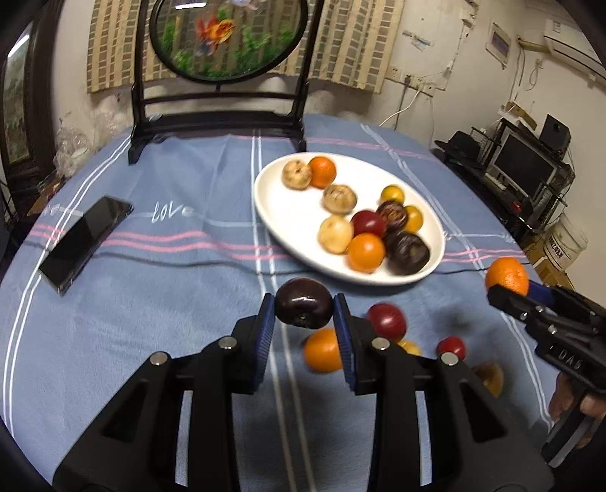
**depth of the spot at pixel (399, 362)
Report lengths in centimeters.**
Somewhere near 6.4 centimeters.

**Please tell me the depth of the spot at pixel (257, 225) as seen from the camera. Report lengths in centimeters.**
Somewhere near 26.9 centimeters.

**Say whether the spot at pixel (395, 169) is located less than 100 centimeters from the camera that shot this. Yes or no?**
yes

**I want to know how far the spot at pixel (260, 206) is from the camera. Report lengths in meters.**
0.236 meters.

